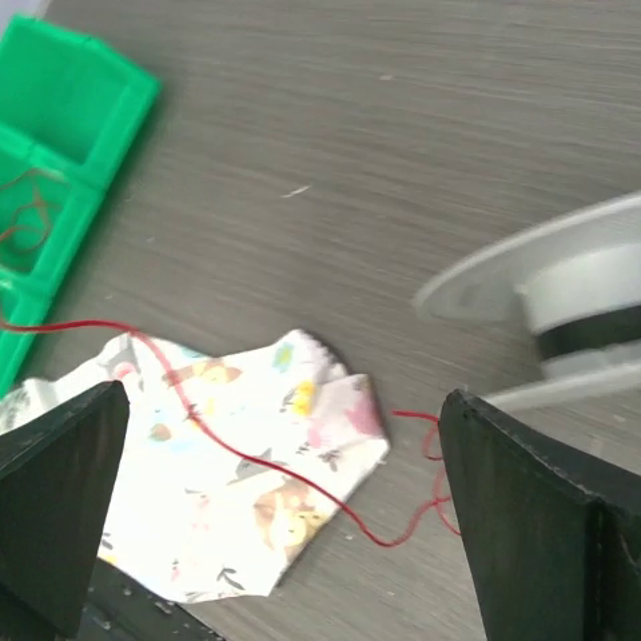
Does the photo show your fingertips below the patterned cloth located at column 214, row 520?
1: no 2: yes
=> 1
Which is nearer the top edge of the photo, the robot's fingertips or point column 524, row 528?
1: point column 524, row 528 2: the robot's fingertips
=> 2
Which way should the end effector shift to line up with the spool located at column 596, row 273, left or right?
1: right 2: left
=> 1
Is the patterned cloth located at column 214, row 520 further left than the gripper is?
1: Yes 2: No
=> 1
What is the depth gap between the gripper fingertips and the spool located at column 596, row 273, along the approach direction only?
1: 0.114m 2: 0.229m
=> 1
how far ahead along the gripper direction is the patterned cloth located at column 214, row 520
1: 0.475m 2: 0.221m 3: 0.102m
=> 3
